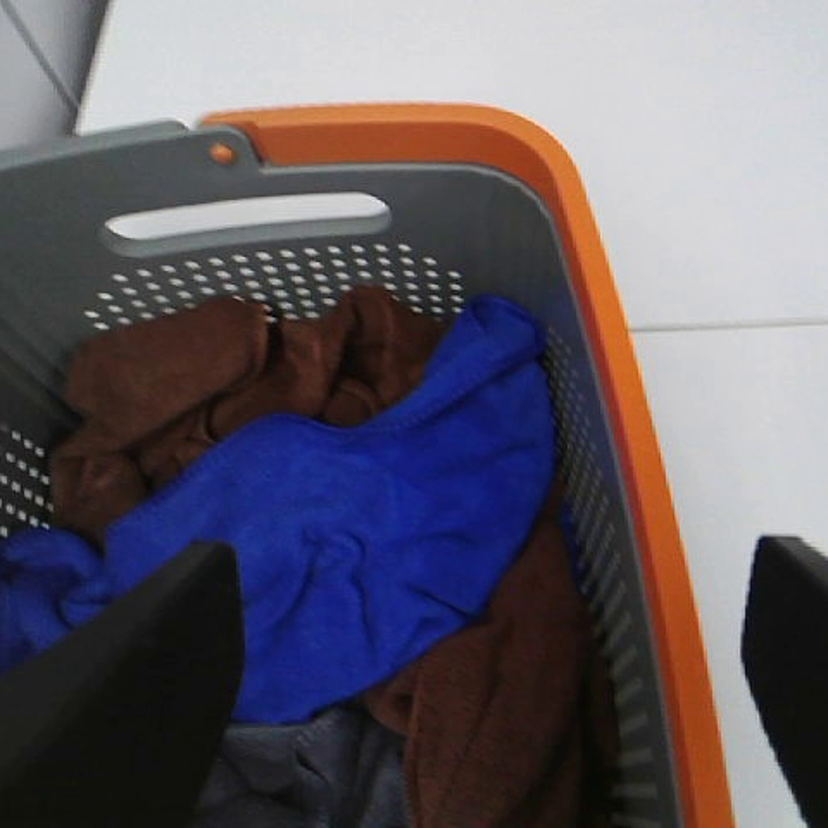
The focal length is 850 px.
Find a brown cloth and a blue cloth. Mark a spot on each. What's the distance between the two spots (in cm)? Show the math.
Brown cloth: at (166, 387), depth: about 38.6 cm
Blue cloth: at (376, 533), depth: about 37.1 cm
Difference in the image plane: about 11.6 cm
Depth difference = 38.6 - 37.1 = 1.5 cm
Straight-line distance = sqrt(difference in the image plane^2 + depth difference^2) = sqrt(11.6^2 + 1.5^2) = 11.7 cm
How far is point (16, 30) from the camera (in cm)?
52.8
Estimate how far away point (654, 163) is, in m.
0.545
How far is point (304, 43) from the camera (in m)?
0.603
